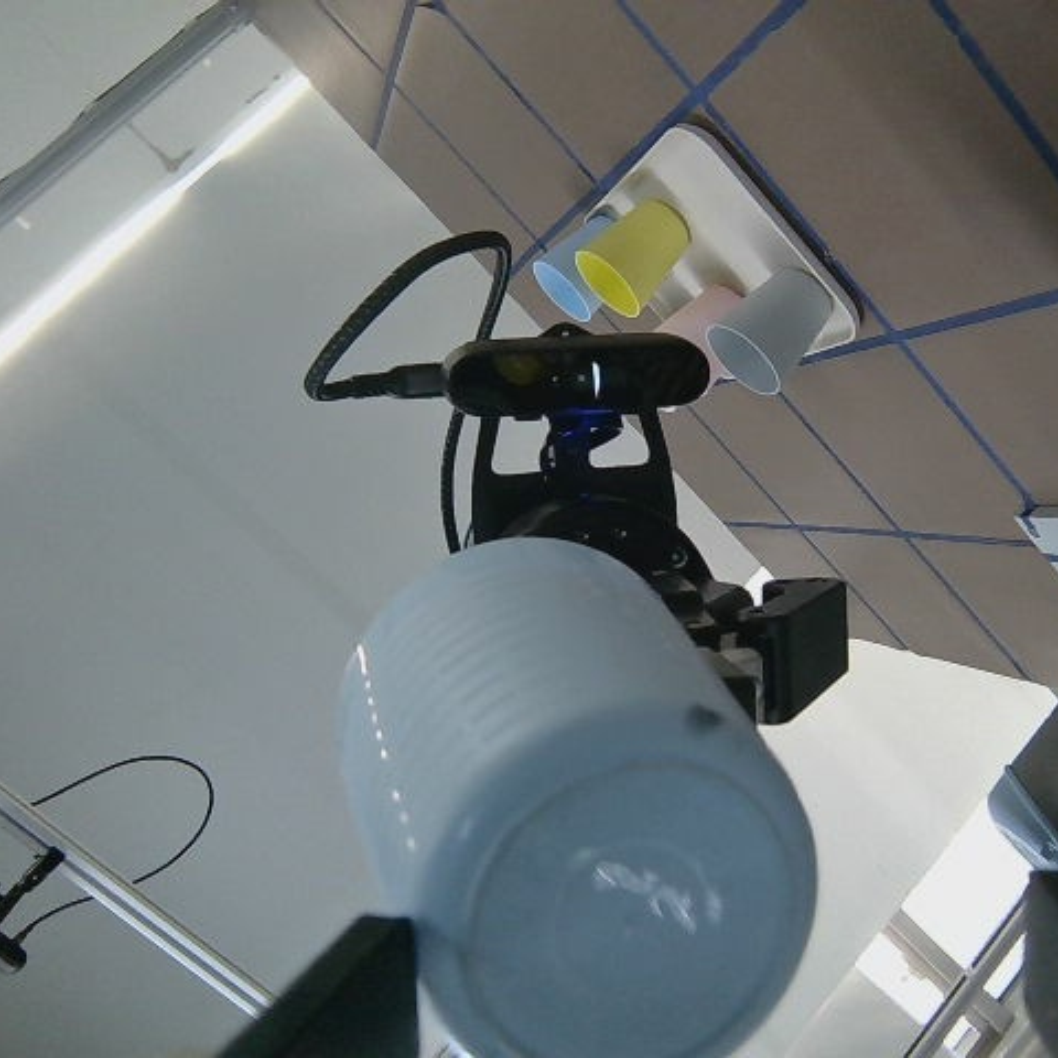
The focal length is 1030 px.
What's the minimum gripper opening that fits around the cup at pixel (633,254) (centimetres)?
6.3 centimetres or so.
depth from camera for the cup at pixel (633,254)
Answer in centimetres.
That's 88.8 centimetres.
